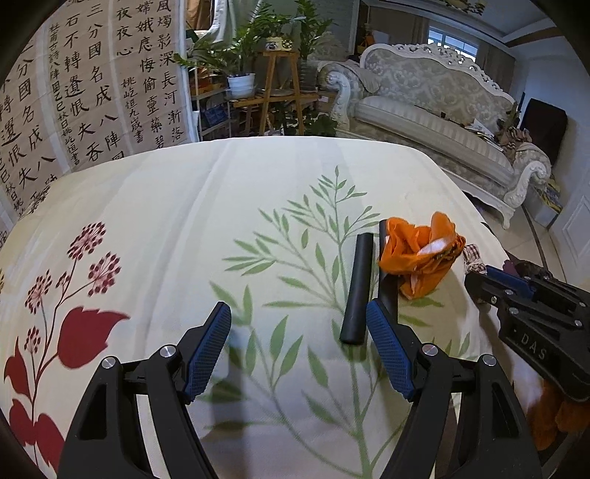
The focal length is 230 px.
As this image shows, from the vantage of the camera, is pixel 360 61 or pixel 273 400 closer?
pixel 273 400

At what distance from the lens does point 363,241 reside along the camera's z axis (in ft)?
0.529

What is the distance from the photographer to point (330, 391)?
0.098 m

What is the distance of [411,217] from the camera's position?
19.6cm

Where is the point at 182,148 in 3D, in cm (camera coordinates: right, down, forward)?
(-16.6, -13.6, 28.5)

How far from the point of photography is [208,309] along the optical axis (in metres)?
0.128

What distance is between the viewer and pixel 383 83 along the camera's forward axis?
1587 millimetres

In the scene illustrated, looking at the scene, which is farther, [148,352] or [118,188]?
[118,188]

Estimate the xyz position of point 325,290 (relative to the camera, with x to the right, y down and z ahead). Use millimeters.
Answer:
(20, 33, 142)

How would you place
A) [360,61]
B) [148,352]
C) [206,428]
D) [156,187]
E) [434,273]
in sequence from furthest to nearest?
[360,61], [156,187], [434,273], [148,352], [206,428]

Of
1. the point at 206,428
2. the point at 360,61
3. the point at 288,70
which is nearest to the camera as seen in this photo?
the point at 206,428

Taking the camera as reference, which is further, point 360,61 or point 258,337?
point 360,61

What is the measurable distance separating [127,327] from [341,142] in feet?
1.077

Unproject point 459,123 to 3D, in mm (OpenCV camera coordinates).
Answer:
(1413, -1020, 1376)

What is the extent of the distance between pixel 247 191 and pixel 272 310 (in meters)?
0.124

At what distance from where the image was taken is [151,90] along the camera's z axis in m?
0.646

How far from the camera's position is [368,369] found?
0.106 metres

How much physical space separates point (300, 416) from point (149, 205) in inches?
8.74

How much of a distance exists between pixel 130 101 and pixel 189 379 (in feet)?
3.316

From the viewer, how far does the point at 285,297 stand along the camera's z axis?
13.7cm

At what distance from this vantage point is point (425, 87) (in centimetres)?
140.6

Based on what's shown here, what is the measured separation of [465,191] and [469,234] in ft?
5.069

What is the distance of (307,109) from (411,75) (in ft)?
4.273
